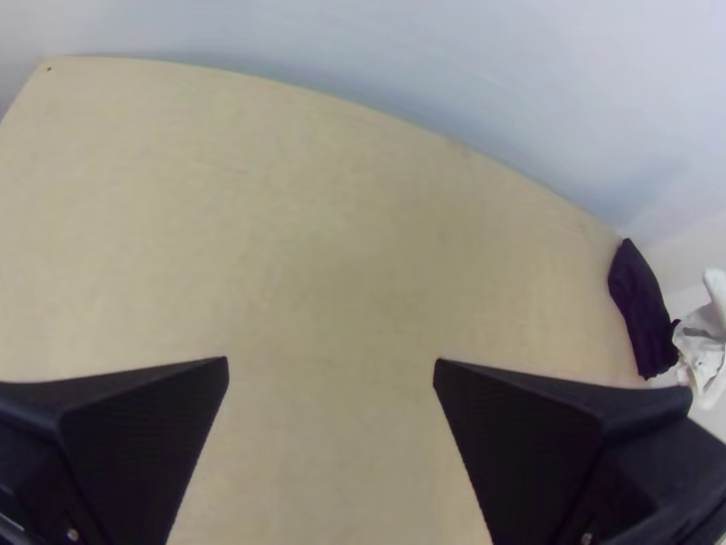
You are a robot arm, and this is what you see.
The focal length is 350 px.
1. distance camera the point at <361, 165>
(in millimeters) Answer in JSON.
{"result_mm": 375}
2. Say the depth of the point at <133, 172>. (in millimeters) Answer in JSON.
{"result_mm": 267}
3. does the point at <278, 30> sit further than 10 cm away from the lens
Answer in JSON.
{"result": true}
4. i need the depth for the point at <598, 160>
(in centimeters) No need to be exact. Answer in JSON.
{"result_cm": 51}
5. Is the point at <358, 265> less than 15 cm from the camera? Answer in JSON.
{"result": false}
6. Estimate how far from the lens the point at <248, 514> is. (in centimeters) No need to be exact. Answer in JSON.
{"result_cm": 23}
